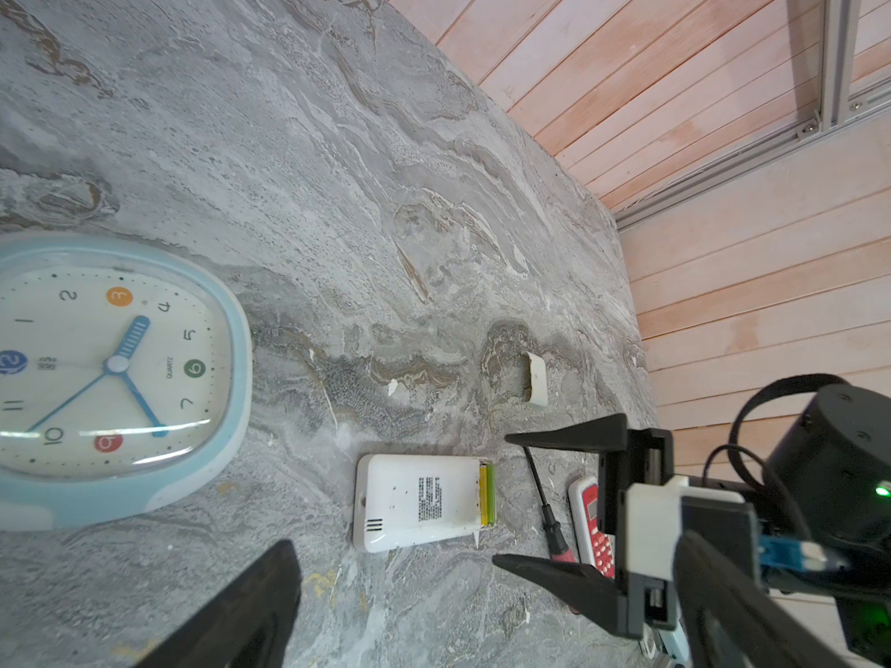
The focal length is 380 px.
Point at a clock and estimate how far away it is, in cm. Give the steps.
Location: (105, 351)
Edge pixels: (104, 238), (104, 520)
Apparent span = 520 - 238 = 282 px
Physical span ≈ 10.1 cm
Distance from the camera = focal length * physical span / apparent span = 380 * 10.1 / 282 = 13.6 cm
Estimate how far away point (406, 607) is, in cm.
24.8
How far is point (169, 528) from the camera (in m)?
0.17
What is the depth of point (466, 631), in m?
0.28
